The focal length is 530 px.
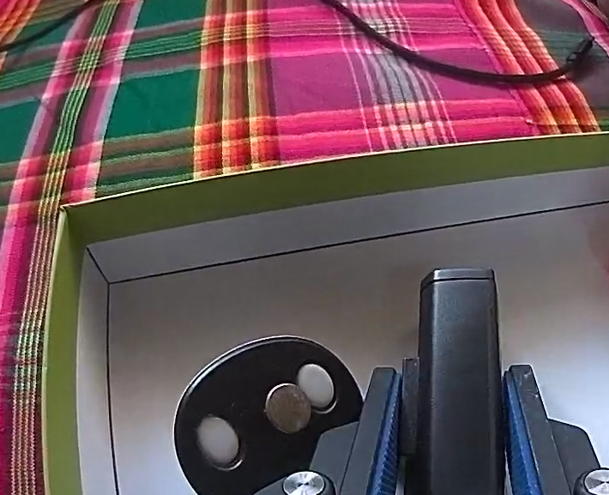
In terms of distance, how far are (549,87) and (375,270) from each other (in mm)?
121

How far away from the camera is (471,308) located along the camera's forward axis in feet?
0.37

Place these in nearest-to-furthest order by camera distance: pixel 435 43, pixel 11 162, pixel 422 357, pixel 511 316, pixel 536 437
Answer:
pixel 536 437 → pixel 422 357 → pixel 511 316 → pixel 11 162 → pixel 435 43

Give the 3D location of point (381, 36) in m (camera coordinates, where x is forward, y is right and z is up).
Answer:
(0.216, 0.030, 0.092)

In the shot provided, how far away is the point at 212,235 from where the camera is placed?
0.14 m

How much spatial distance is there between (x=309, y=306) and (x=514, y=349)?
0.06 m

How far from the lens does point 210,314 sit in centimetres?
14.6

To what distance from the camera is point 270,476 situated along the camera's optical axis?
0.342 ft

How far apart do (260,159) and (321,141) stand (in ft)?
0.07

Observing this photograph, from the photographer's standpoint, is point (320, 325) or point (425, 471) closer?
point (425, 471)

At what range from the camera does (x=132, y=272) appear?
0.488 ft

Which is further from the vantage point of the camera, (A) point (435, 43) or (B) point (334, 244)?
(A) point (435, 43)

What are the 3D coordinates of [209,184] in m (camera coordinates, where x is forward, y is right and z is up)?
(0.129, -0.024, 0.015)

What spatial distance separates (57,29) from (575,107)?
257mm

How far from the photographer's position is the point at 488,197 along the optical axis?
5.84 inches

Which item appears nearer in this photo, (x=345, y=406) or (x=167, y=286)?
(x=345, y=406)

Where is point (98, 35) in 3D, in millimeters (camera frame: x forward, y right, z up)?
(235, -108, 101)

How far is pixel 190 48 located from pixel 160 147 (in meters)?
0.06

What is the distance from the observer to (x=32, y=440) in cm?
12.8

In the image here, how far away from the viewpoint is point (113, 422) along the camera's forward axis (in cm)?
12.8

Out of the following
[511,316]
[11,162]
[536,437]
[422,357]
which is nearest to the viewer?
[536,437]

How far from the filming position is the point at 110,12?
247 millimetres

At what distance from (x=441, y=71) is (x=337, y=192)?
100 mm
